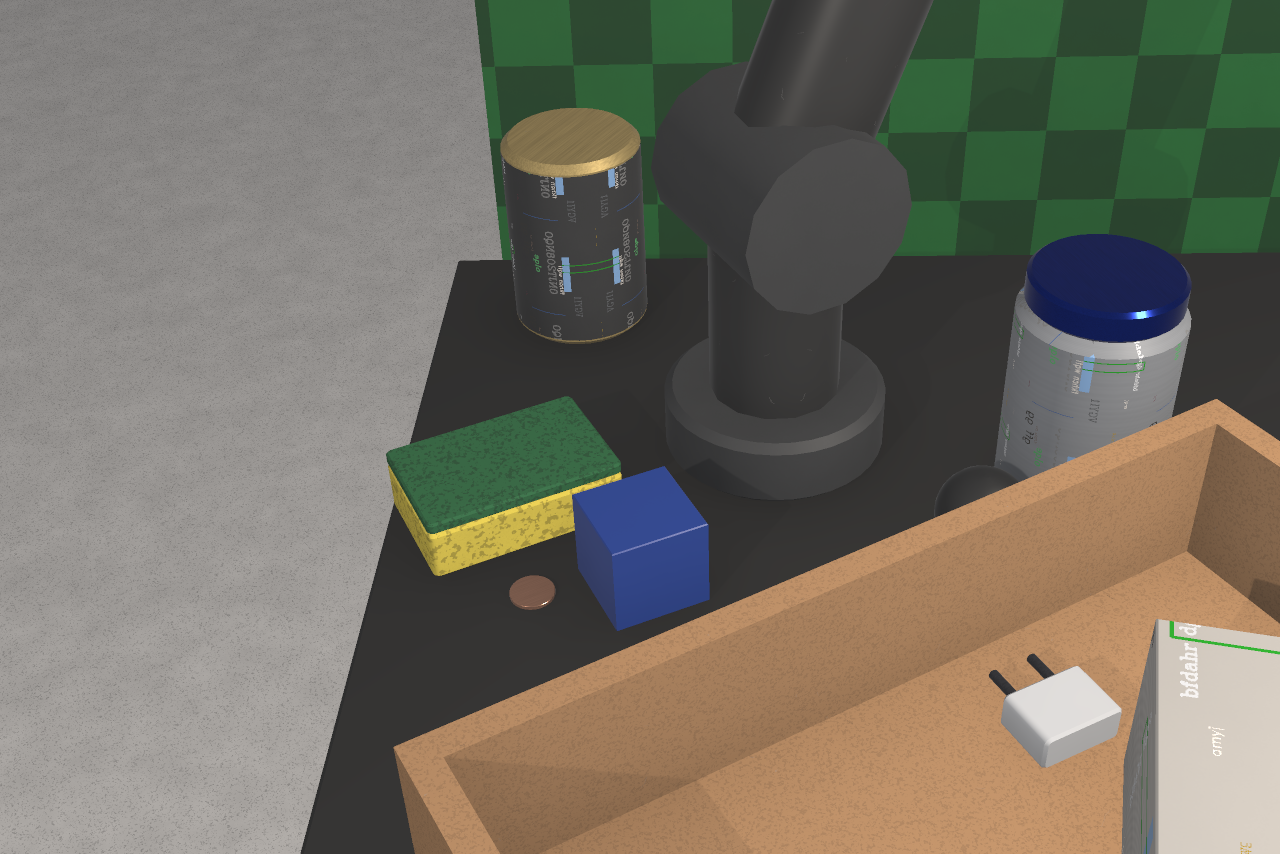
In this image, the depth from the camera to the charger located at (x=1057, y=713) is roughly 60 centimetres.
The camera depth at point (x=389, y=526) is 73 centimetres.
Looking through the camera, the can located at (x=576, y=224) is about 80 centimetres away.
